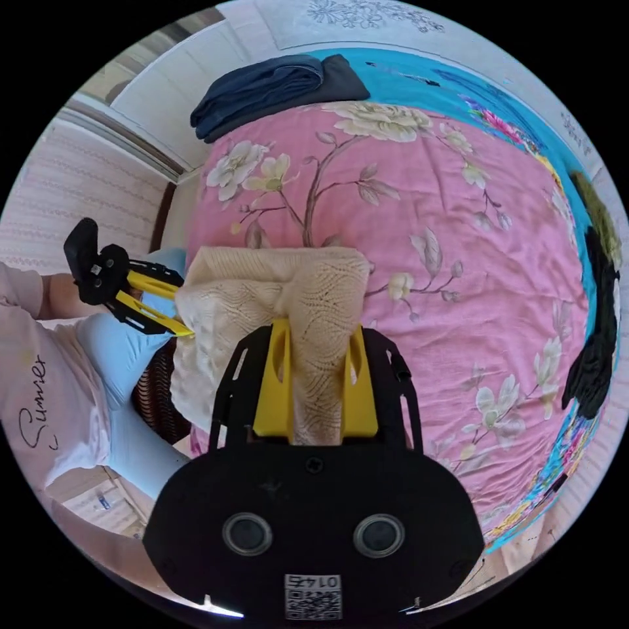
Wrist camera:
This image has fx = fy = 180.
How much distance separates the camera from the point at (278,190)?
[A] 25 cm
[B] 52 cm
[A] 25 cm
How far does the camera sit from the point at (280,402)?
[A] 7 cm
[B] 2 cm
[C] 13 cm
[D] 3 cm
[A] 7 cm
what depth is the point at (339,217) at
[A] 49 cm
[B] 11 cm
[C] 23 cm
[C] 23 cm
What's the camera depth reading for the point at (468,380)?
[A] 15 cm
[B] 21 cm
[B] 21 cm
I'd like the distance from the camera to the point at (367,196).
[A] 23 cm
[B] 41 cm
[A] 23 cm
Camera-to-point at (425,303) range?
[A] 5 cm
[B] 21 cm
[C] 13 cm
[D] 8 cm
[B] 21 cm
